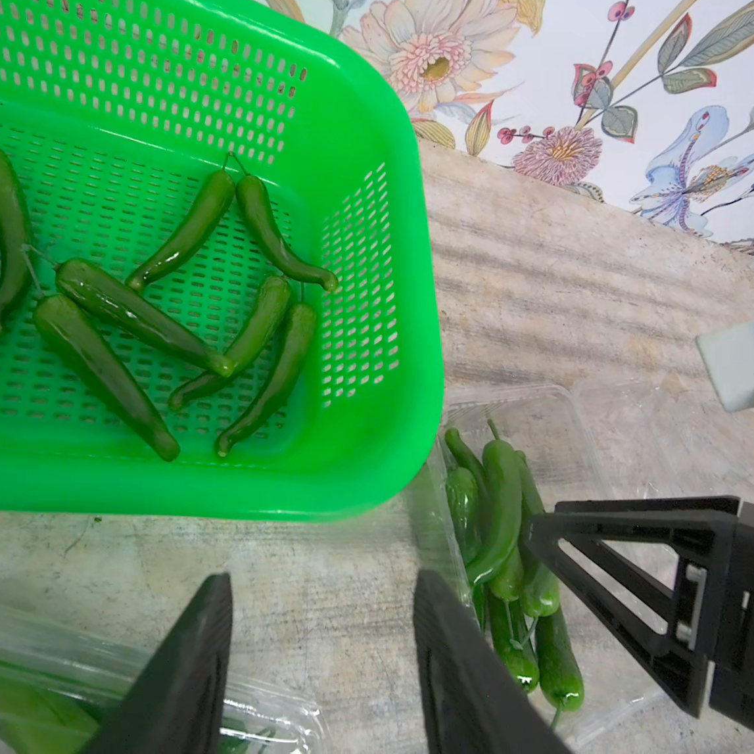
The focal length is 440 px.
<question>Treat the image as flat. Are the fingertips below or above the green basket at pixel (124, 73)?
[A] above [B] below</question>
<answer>[B]</answer>
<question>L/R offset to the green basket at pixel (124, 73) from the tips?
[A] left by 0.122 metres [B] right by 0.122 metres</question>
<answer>[A]</answer>
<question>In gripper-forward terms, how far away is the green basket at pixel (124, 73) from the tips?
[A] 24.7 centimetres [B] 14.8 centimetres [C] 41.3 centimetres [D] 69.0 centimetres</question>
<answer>[A]</answer>
